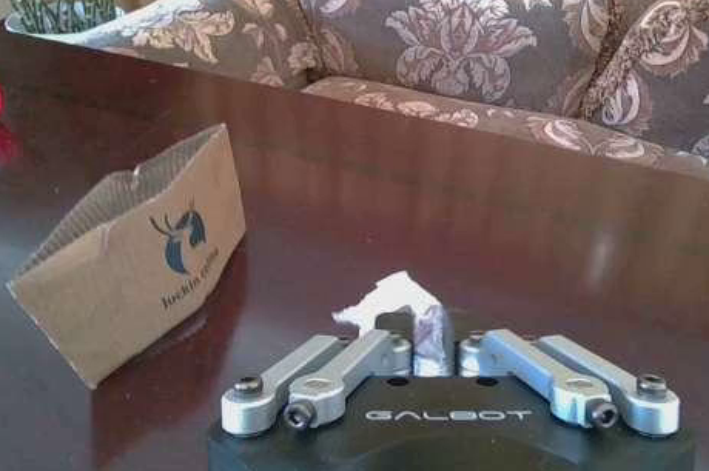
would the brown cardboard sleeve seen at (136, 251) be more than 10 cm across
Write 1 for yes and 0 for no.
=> 0
